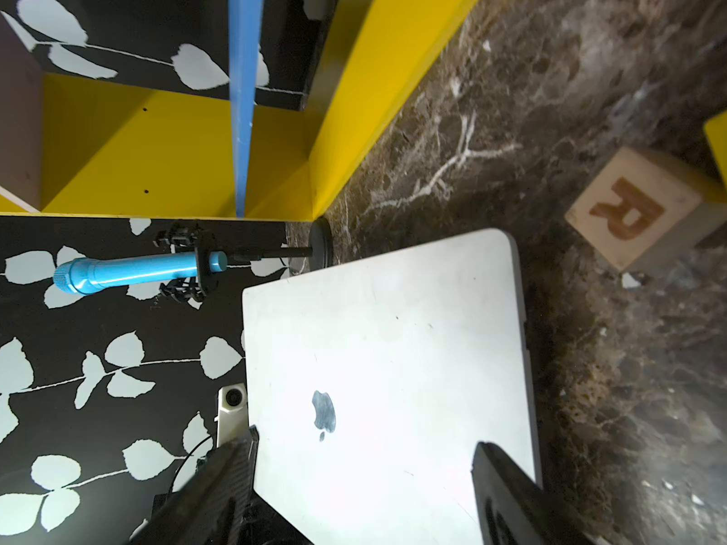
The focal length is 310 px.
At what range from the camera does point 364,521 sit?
20.2 cm

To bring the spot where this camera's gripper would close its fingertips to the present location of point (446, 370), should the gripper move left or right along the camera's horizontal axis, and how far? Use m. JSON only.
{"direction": "right", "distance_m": 0.044}

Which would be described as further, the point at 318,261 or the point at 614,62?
the point at 318,261

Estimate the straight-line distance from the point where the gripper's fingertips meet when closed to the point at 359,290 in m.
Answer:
0.12

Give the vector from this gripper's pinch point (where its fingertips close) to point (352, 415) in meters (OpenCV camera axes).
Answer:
(-0.006, 0.040, 0.115)

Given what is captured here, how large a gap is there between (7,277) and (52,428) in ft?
1.08

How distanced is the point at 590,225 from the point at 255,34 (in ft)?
0.73

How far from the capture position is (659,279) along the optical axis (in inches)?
4.94

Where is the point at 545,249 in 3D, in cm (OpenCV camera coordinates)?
(9.8, -1.2, 16.9)

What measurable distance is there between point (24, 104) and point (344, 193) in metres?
0.43

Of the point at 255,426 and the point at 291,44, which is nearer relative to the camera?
the point at 255,426

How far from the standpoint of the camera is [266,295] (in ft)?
1.00

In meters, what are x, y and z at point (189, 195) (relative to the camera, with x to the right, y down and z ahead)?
(-0.277, -0.113, 0.478)

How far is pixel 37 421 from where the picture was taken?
62.3cm

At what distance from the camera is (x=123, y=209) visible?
44.2 centimetres

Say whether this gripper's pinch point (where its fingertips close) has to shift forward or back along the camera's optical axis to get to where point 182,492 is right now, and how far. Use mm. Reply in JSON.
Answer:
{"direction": "back", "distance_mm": 26}

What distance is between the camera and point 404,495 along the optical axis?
6.92 inches

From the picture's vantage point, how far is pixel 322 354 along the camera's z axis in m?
0.23

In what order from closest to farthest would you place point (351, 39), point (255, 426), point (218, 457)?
point (218, 457) → point (255, 426) → point (351, 39)

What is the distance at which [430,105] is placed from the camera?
255 millimetres

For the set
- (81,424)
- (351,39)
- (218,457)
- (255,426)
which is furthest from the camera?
(81,424)

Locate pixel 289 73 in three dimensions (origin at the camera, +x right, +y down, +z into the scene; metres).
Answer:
(-0.148, -0.367, 0.611)

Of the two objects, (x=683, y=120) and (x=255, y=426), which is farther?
(x=255, y=426)

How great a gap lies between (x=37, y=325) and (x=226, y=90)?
2.106 ft

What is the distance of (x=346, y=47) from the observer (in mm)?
380

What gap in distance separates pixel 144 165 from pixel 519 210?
1.722 feet

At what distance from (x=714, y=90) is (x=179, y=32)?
0.68 meters
